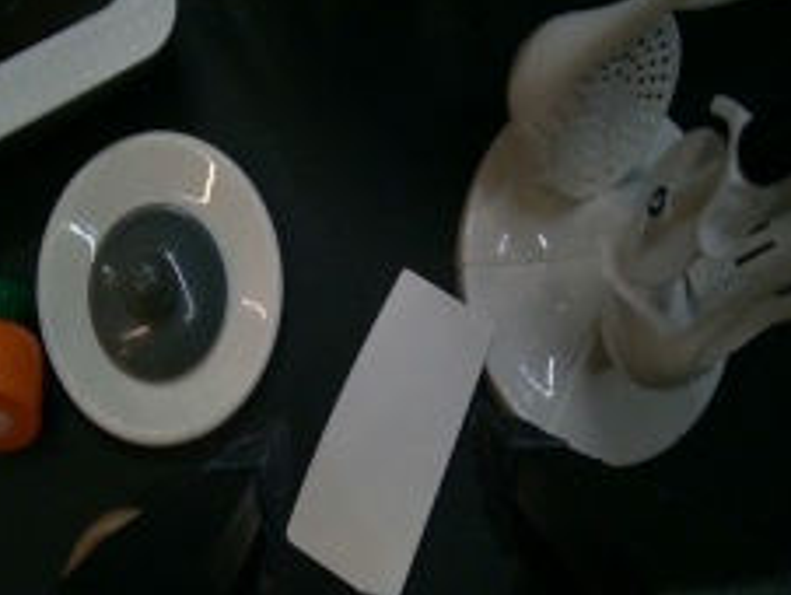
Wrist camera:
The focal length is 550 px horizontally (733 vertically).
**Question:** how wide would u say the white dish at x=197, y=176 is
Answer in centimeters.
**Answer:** About 9.8cm

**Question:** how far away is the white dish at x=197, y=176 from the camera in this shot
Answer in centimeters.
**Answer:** About 23.4cm

